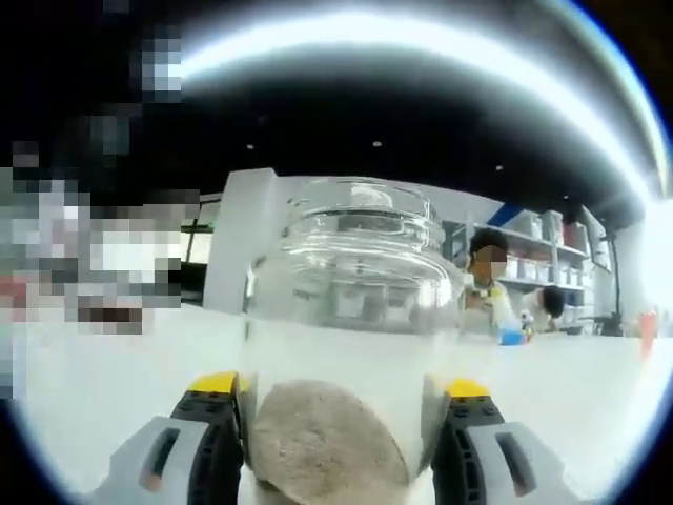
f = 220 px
Prompt: farther from camera: the spot at (495,150) or the spot at (269,210)?
a. the spot at (269,210)
b. the spot at (495,150)
Response: a

Prompt: Which of these is closer to the viewer: the spot at (503,168) or the spot at (484,245)?
a. the spot at (484,245)
b. the spot at (503,168)
Response: a

Prompt: Need depth of the spot at (518,274) from the camera.
a. 3.88 metres
b. 2.02 metres
Response: b

Prompt: What's the depth to the spot at (523,218)?
a. 3.54 metres
b. 1.56 metres
c. 2.35 metres
d. 1.03 metres
Response: c

Prompt: Depth to the spot at (212,226), please.
a. 6.48 metres
b. 3.36 metres
c. 12.50 metres
d. 24.11 metres
Response: b

Prompt: what is distance between the spot at (523,218) and the spot at (503,168)
a. 1.45 metres
b. 0.86 metres
Response: b

